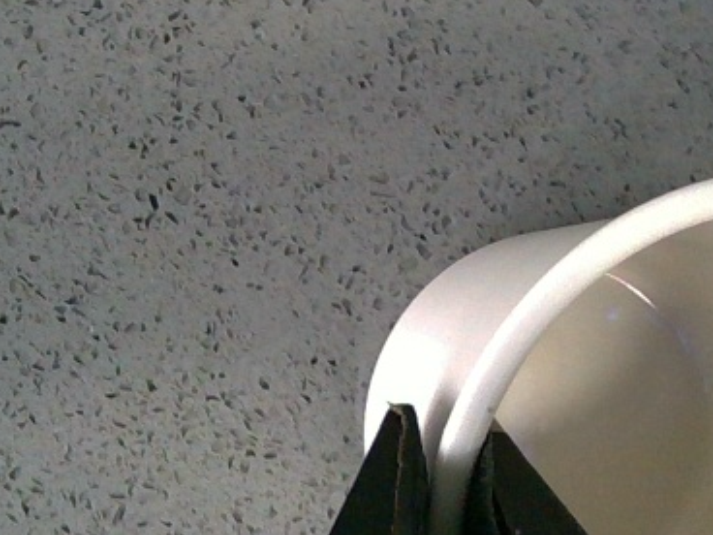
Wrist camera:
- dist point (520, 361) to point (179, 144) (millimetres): 111
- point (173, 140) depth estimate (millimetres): 169
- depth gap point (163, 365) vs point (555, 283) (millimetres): 89
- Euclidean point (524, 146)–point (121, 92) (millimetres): 90
